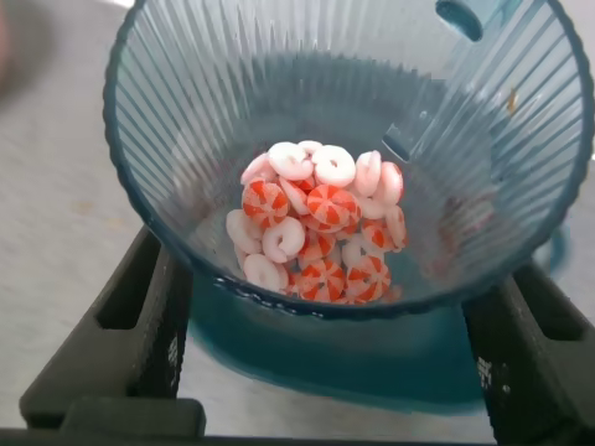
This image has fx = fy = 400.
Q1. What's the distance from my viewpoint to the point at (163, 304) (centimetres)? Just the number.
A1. 8.3

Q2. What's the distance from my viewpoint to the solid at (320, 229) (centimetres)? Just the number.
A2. 13.6

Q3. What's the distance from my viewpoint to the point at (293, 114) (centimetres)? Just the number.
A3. 14.5

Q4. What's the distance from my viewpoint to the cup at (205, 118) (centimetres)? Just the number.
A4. 12.2

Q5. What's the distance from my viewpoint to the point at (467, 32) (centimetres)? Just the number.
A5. 11.5

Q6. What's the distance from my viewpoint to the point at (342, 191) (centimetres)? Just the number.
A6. 13.9

